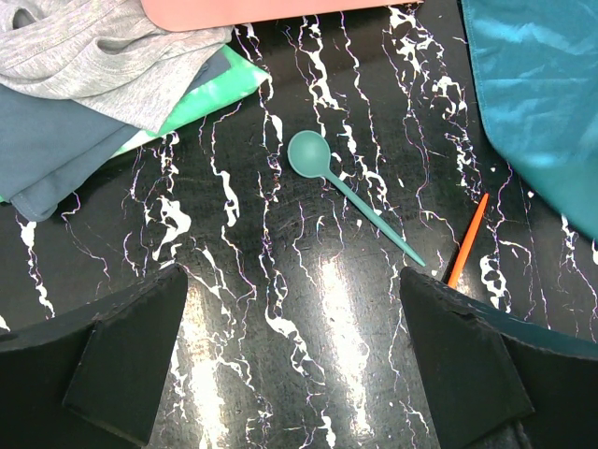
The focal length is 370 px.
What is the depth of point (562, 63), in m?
0.40
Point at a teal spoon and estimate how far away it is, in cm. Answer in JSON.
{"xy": [308, 152], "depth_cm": 34.1}
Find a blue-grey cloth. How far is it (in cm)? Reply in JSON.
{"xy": [54, 140], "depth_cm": 28.7}
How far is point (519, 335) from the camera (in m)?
0.08
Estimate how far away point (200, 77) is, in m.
0.31
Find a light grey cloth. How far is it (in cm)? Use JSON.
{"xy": [96, 53], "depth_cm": 26.4}
